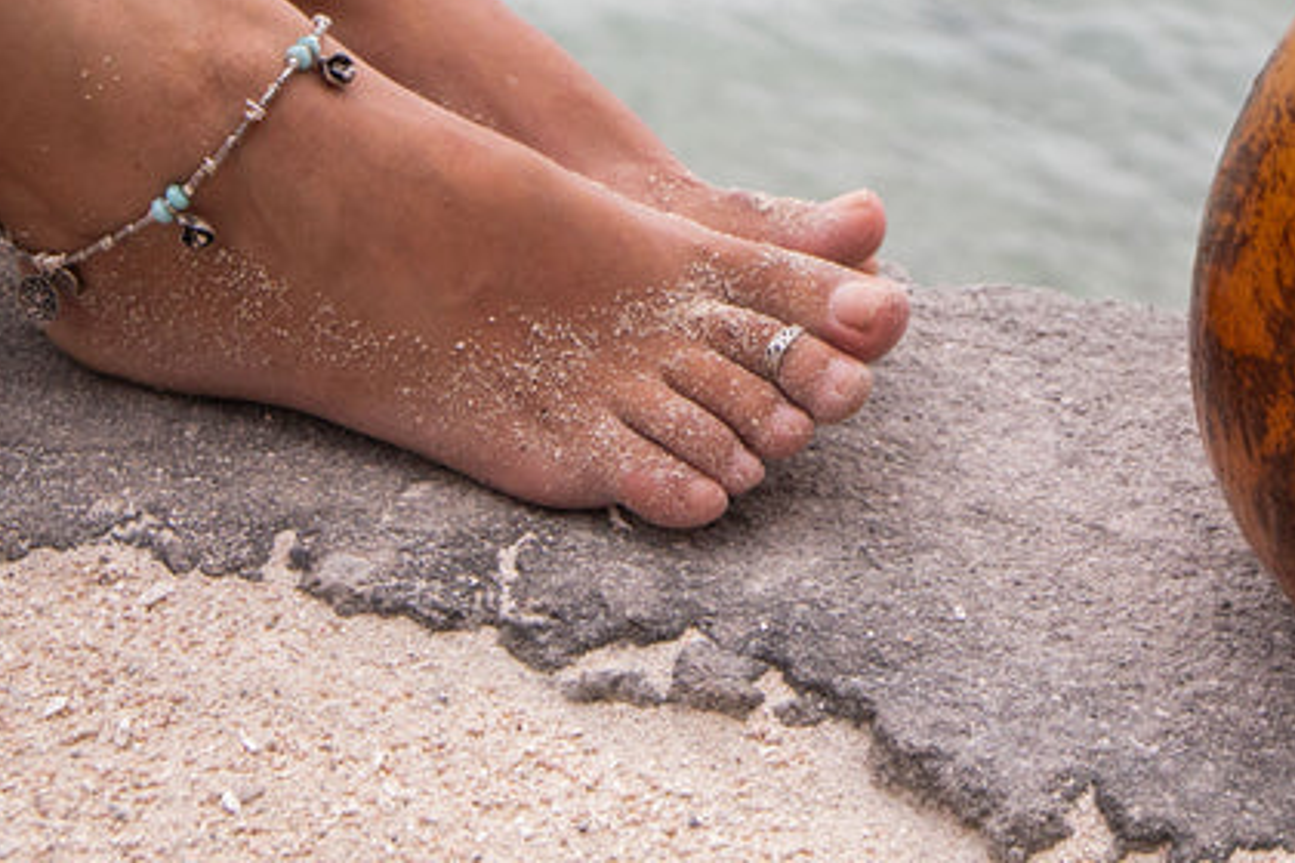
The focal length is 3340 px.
How much distance separates the camera from the anklet at <174, 198>?
About 782 mm.
Could you tell me how far apart the anklet at <174, 198> and the surface at <343, 278> really are?
About 44 mm.
Find the real distance, not the image one, between the surface at <211, 371> and the surface at <516, 402>.
About 73 mm.
